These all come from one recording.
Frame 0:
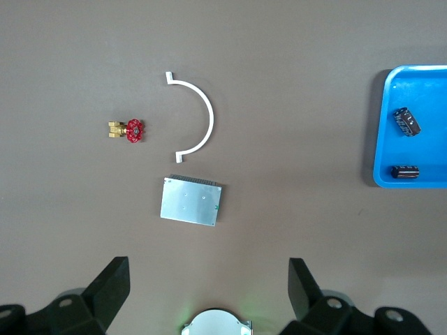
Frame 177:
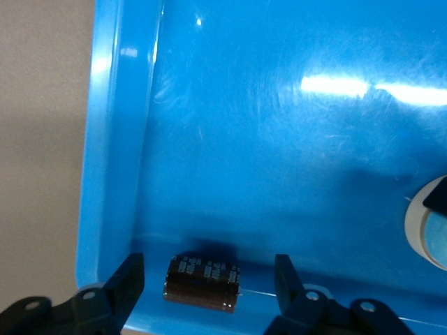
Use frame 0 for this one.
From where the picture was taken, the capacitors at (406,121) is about 57.5 cm away.
